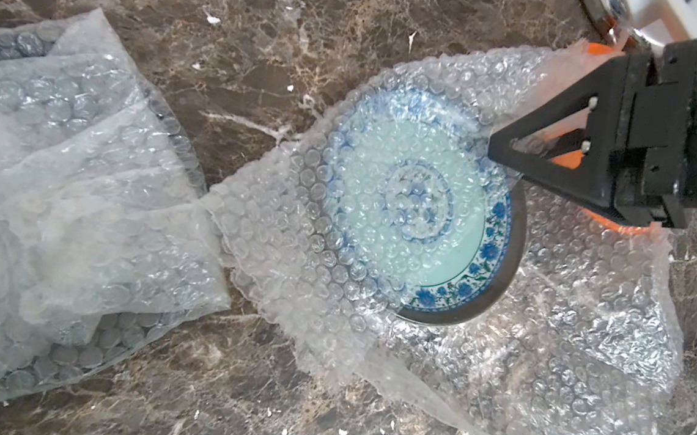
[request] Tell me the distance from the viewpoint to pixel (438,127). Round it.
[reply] 27cm.
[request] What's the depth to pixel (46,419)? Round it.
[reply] 18cm.
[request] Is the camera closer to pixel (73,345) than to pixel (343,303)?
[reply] Yep.
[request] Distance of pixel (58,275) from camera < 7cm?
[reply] Nope.
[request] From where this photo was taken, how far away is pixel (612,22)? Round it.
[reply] 38cm.
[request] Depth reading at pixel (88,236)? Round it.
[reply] 18cm.
